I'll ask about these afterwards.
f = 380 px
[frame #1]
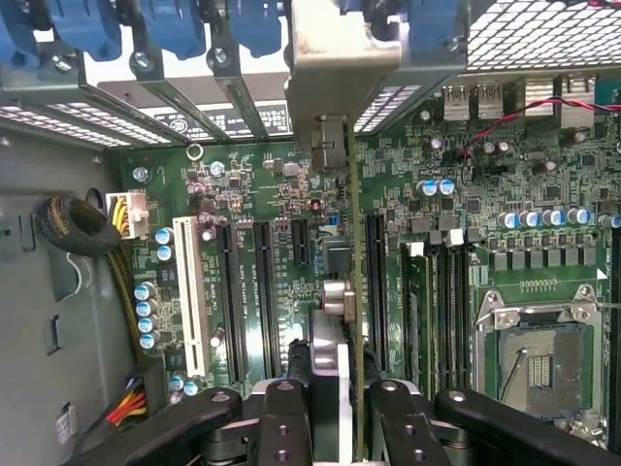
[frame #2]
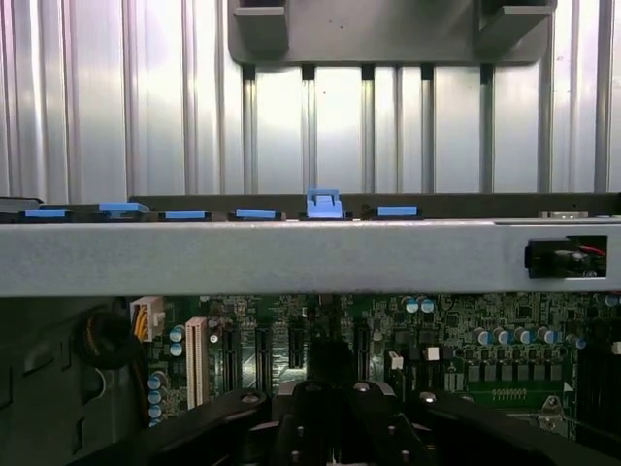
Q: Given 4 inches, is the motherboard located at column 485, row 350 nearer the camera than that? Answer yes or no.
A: No
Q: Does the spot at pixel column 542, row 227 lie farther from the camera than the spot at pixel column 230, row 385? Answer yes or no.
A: No
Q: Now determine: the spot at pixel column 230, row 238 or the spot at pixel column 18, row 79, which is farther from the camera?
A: The spot at pixel column 18, row 79
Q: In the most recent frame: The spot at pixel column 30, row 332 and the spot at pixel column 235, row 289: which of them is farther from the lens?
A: The spot at pixel column 30, row 332
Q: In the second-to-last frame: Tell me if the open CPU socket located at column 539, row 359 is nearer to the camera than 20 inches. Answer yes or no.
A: Yes
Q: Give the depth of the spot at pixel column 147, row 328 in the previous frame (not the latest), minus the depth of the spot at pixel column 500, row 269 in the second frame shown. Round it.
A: 5 inches
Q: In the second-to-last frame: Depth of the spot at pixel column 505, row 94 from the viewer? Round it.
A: 8 inches
